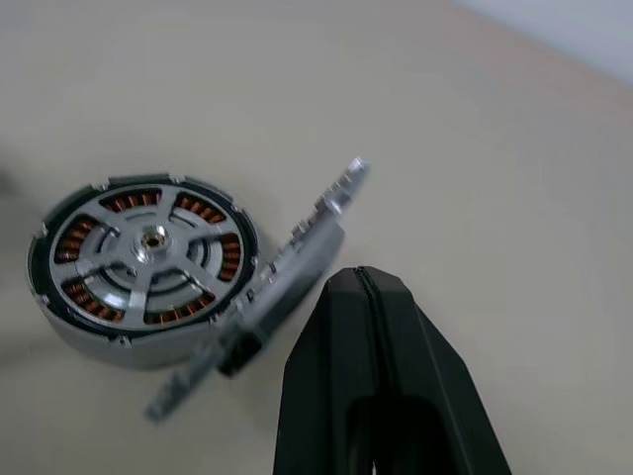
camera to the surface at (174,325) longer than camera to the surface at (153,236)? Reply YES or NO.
NO

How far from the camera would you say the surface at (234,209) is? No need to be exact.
about 202mm

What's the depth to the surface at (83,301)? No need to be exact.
about 153mm

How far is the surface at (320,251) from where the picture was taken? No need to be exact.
about 102mm

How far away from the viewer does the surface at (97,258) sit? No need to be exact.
about 164mm

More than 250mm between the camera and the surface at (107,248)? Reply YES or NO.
NO

